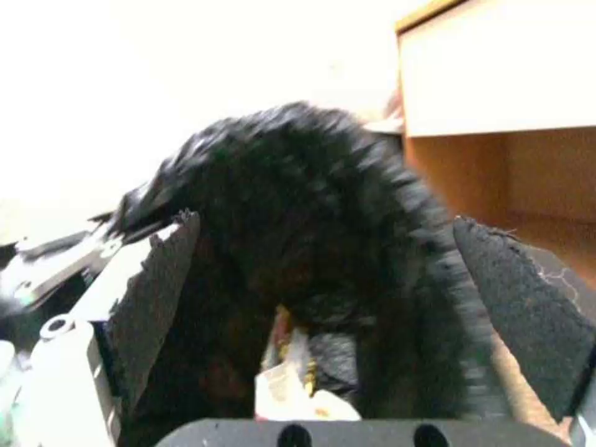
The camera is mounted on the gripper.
Operator: Of the surface at (x=253, y=201) and the surface at (x=585, y=179), which has the smaller depth? Format: JSON
Robot: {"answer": "surface at (x=253, y=201)"}
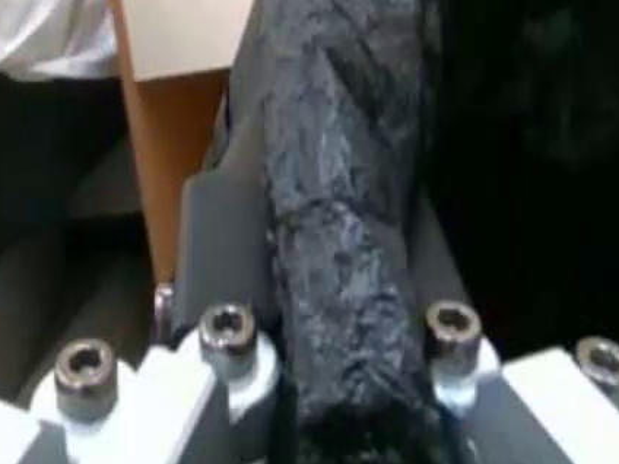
Operator: Of the surface at (x=110, y=216) and the surface at (x=210, y=38), which has the smaller depth? Format: JSON
Robot: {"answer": "surface at (x=210, y=38)"}
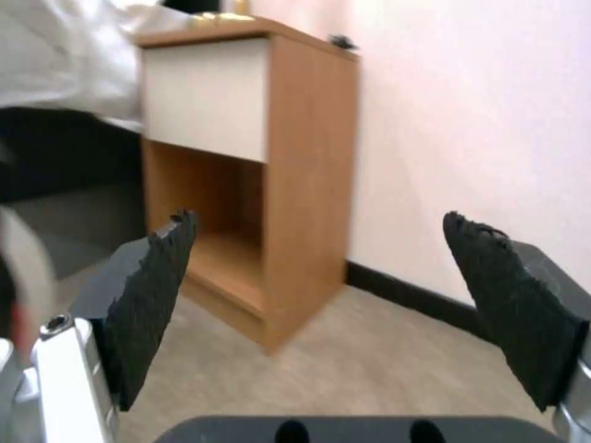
Operator: Of the surface at (x=561, y=398) and the surface at (x=386, y=342), which has the smaller depth? Format: JSON
Robot: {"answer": "surface at (x=561, y=398)"}
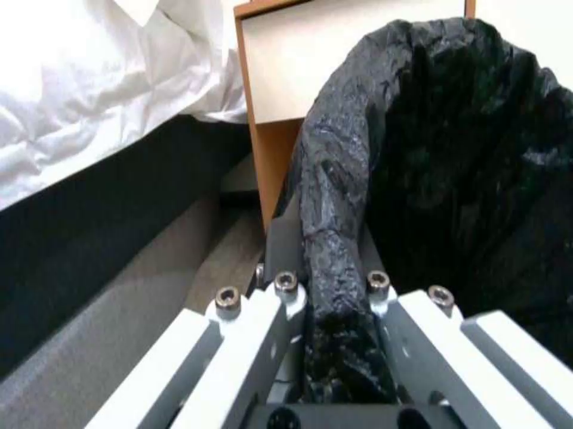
Operator: Of the surface at (x=242, y=192) and the surface at (x=352, y=318), which has the smaller depth? Format: JSON
Robot: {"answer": "surface at (x=352, y=318)"}
